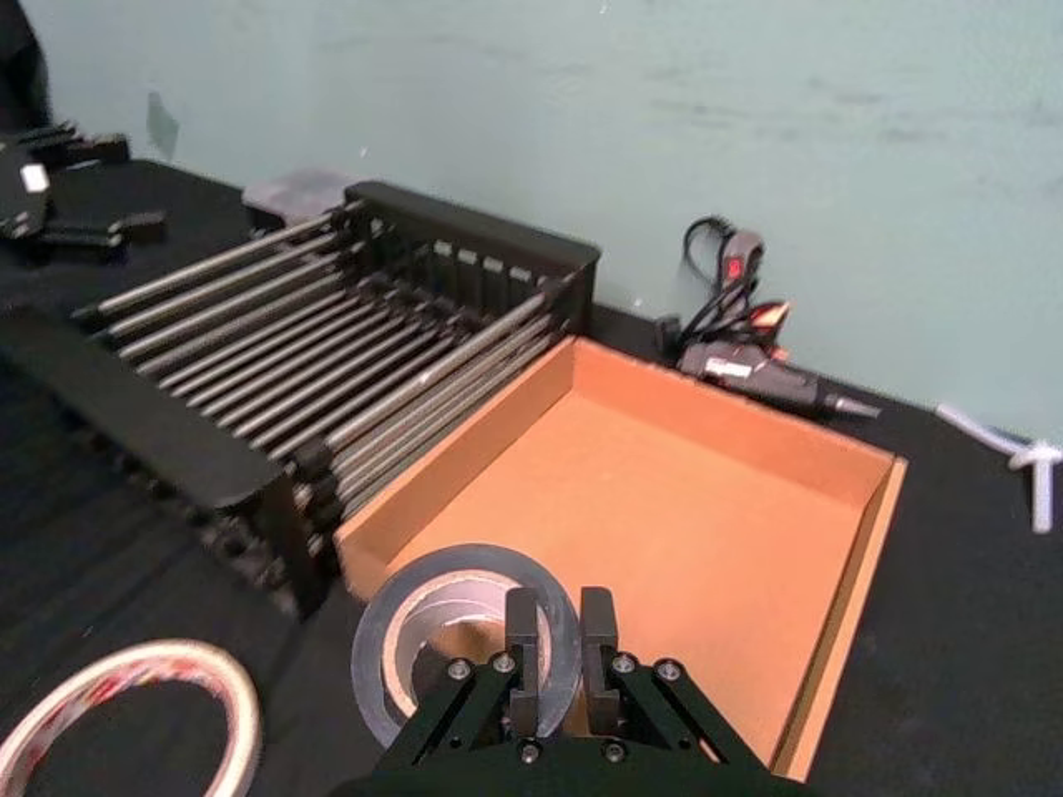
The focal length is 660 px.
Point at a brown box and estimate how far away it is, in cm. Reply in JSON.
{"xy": [728, 518], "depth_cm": 35.1}
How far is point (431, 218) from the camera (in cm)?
45.3
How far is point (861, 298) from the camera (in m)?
0.417
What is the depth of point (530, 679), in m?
0.154
